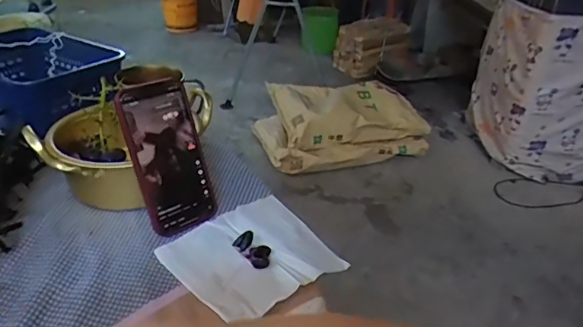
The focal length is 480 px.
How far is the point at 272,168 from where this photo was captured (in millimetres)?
2208

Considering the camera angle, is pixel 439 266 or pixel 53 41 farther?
pixel 439 266

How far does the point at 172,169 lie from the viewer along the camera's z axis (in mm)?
521

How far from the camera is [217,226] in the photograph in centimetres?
53.3

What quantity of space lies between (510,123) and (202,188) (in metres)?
1.990

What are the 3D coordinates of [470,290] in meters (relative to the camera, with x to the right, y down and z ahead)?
(0.607, 0.432, 1.624)

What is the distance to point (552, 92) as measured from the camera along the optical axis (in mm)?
2151

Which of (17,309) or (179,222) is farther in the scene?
(179,222)

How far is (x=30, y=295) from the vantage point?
0.444 metres

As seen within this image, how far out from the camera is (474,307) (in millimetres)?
1598

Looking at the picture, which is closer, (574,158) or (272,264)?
(272,264)

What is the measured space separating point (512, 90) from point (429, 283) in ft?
3.509

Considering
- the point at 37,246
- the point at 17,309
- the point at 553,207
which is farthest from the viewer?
the point at 553,207

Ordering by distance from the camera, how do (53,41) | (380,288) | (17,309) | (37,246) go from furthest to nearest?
1. (380,288)
2. (53,41)
3. (37,246)
4. (17,309)

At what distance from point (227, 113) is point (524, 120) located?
62.32 inches

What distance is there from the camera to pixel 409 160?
228.2 cm

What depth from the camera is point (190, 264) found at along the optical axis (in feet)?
1.557

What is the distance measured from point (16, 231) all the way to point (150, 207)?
0.152 meters

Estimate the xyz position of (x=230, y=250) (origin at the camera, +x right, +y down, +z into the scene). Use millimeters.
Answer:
(-63, 91, 502)

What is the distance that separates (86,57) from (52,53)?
66 millimetres

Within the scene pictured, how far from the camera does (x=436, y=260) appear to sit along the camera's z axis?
1636 millimetres

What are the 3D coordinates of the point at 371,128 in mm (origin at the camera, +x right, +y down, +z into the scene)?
(396, -171, 2365)

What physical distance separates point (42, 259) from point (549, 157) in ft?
7.636
